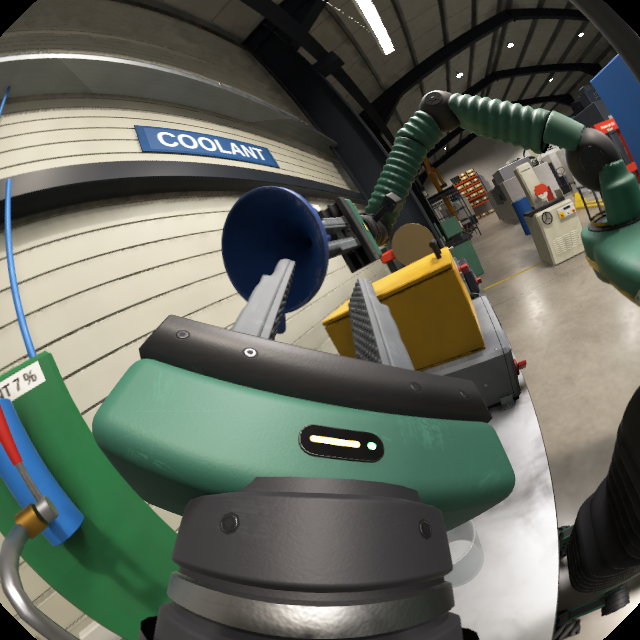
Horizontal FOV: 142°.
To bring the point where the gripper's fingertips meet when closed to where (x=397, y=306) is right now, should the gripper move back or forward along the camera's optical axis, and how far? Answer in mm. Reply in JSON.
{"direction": "forward", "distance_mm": 322}

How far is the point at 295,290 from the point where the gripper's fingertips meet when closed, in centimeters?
6.4

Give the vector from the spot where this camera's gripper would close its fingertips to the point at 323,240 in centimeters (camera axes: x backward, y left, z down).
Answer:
(-0.3, -0.1, -3.4)

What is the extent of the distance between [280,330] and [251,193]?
12.8 centimetres

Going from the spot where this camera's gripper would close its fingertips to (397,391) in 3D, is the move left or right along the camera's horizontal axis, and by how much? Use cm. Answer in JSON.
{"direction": "right", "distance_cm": 2.0}

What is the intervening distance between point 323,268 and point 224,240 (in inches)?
4.37

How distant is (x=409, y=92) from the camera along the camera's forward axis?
672.9cm

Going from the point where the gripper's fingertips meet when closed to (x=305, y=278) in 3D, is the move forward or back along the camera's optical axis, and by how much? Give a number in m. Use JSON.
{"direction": "forward", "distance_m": 0.059}

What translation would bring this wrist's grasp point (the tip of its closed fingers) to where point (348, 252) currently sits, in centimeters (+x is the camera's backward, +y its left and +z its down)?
(-18.4, -4.0, -7.3)

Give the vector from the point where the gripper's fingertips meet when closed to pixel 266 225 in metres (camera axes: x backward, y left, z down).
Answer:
(-0.061, 0.056, -0.070)

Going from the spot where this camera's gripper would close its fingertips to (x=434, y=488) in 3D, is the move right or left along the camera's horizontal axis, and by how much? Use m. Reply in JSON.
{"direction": "right", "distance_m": 0.023}

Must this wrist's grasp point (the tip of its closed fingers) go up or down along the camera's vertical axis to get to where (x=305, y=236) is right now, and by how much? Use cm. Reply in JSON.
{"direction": "up", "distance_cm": 6.6}

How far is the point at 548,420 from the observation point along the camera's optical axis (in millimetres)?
987

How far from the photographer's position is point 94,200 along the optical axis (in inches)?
22.59

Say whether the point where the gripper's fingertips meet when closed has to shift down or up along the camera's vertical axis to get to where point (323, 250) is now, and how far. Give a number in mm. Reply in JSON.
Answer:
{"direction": "up", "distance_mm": 27}

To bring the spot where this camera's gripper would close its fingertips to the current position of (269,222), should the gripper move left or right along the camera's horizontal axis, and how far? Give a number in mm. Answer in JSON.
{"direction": "left", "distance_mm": 53}

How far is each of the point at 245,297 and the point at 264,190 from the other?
104 mm

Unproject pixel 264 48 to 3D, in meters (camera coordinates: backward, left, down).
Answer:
(-2.398, 0.890, -4.355)

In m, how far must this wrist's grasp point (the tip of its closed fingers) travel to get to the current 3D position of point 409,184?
0.390

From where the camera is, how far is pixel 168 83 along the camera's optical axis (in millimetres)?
831
